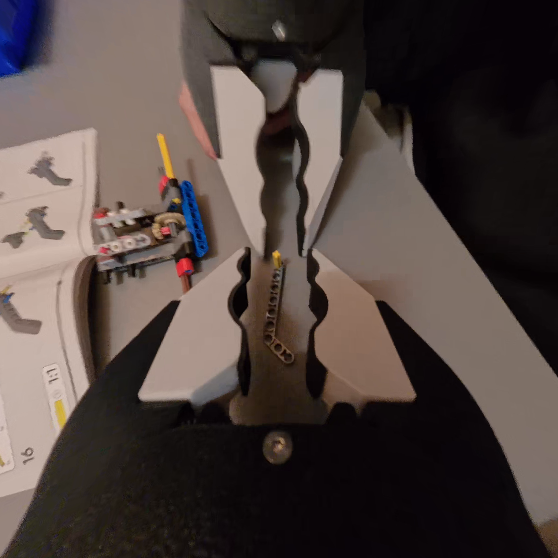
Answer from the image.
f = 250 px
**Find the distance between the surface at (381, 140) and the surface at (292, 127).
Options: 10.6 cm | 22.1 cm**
10.6 cm

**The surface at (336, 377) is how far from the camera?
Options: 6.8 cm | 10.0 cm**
6.8 cm

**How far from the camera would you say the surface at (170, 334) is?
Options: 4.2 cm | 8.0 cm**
8.0 cm

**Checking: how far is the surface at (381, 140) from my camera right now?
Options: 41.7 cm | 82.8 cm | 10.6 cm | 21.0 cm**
21.0 cm

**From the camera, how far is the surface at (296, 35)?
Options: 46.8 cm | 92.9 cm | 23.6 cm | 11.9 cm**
11.9 cm

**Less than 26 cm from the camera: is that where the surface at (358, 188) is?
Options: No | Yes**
Yes

